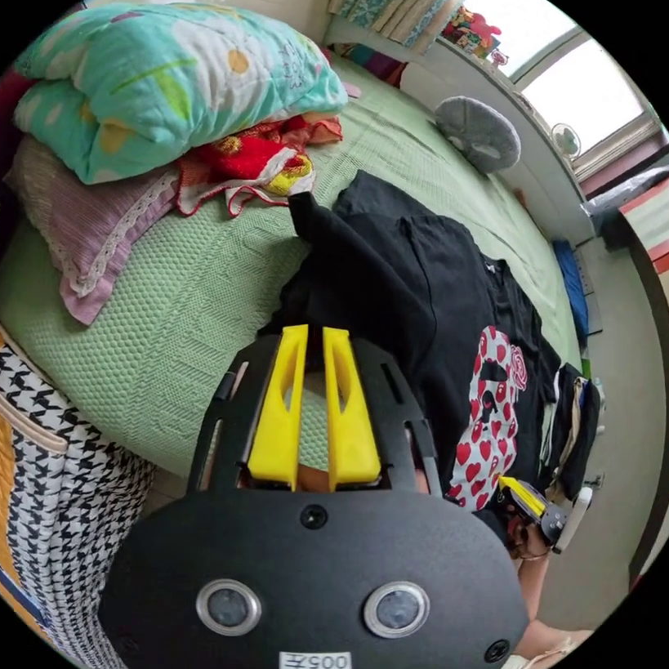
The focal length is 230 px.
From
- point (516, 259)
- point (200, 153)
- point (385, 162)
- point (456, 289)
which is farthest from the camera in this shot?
point (516, 259)

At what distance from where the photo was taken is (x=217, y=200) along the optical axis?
238 mm

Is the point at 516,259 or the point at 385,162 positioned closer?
the point at 385,162

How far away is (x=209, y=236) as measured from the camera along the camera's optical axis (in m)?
0.227

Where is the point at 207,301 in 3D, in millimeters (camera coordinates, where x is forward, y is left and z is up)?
(213, 130, 36)

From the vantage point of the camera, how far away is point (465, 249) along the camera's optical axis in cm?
38.2

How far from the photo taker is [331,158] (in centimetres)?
35.7

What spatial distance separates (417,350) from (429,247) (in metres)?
0.185

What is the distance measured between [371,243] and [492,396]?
35.9 cm

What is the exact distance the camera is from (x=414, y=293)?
28.6 centimetres

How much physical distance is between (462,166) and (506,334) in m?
0.742

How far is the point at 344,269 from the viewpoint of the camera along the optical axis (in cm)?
23.8

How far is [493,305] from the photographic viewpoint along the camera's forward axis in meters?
0.415

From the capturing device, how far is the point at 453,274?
0.345 m

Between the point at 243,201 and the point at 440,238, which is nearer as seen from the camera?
the point at 243,201

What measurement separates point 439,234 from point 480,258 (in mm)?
153

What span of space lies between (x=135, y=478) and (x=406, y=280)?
0.524m

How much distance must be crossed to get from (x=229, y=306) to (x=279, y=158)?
224 mm

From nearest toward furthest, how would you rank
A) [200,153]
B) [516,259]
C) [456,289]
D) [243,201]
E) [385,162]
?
[200,153] → [243,201] → [456,289] → [385,162] → [516,259]

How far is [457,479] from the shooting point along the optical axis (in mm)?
310

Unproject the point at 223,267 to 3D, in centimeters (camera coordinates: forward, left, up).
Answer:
(22.9, 12.1, 7.5)

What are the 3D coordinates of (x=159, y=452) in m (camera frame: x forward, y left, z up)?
(0.170, 0.175, -0.118)

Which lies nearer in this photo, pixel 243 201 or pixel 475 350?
pixel 243 201
